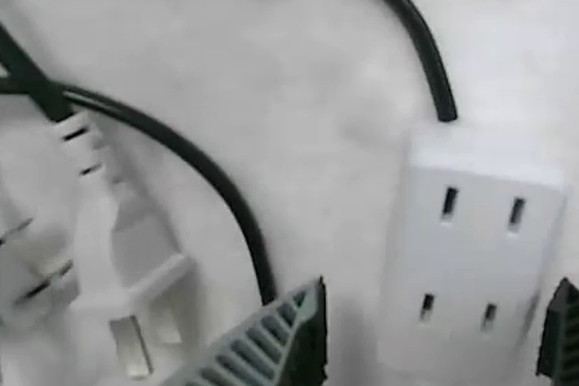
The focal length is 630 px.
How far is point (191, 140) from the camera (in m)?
0.123
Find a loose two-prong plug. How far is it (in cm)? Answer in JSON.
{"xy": [127, 269], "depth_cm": 12.9}
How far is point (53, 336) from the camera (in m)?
0.142
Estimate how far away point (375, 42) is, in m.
0.115
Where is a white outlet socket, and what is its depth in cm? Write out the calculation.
Location: (472, 254)
Endpoints: (387, 244), (542, 283)
Size in the image = sqrt((542 - 387)**2 + (283 - 244)**2) = 160 px
Actual size ~ 3.3 cm
Depth = focal length * actual size / size in the image = 630 * 3.3 / 160 = 13.0 cm
